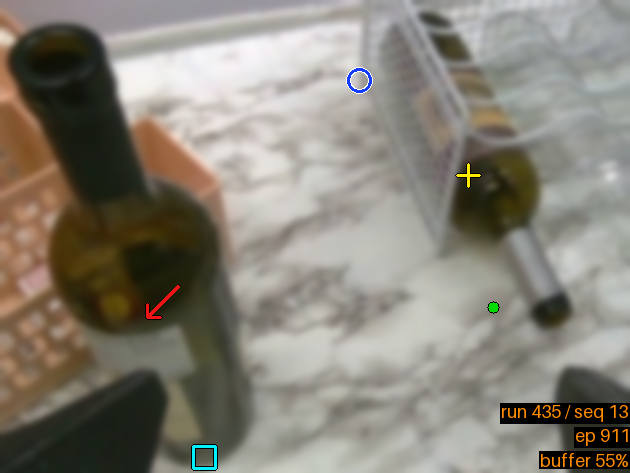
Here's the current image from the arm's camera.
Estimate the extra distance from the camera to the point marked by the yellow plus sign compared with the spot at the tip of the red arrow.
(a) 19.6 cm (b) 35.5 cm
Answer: a
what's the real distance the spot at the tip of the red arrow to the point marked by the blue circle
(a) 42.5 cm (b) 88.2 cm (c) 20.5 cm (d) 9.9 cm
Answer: a
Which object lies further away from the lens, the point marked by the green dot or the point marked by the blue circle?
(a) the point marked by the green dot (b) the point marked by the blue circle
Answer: b
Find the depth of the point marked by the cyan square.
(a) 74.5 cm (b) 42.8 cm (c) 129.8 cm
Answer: b
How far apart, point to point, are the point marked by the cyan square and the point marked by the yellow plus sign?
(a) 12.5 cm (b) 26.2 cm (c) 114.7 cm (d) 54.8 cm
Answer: b
